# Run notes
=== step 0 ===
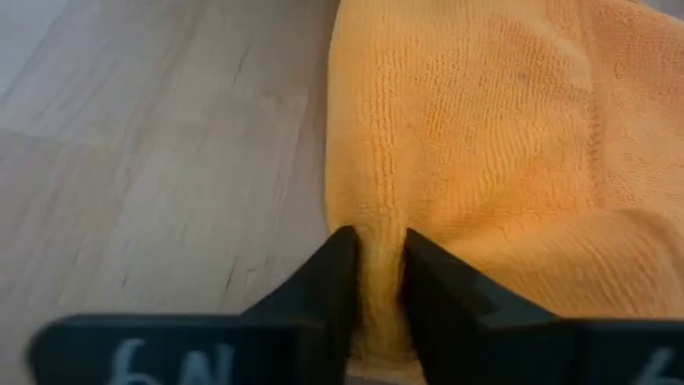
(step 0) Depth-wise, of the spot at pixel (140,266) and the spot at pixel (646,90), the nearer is the spot at pixel (140,266).
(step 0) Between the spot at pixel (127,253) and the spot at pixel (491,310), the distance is 9cm.
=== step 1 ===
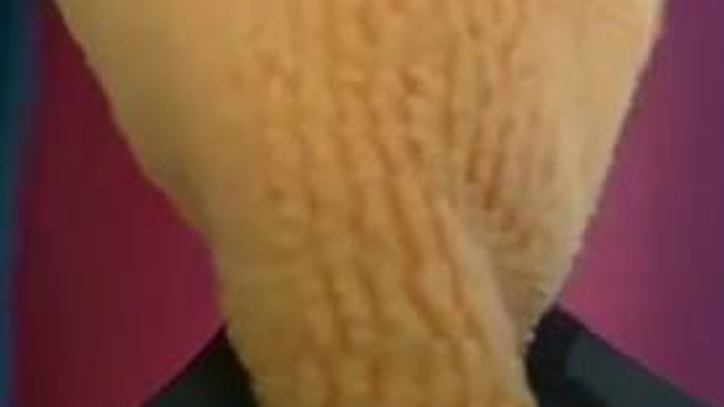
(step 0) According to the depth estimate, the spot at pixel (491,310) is 6cm from the camera.
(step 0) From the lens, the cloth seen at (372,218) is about 10cm away.
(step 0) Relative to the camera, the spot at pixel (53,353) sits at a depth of 4cm.
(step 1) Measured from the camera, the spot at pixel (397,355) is 7cm away.
